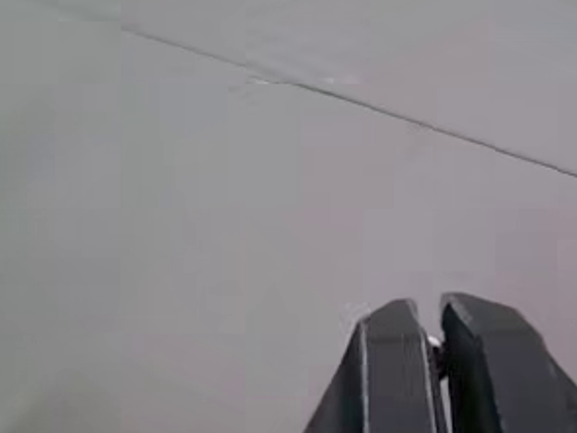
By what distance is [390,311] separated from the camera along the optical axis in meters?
0.088

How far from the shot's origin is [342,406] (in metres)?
0.073

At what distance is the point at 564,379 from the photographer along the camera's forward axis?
2.88 inches

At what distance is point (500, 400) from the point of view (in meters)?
0.069

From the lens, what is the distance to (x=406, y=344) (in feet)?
0.264
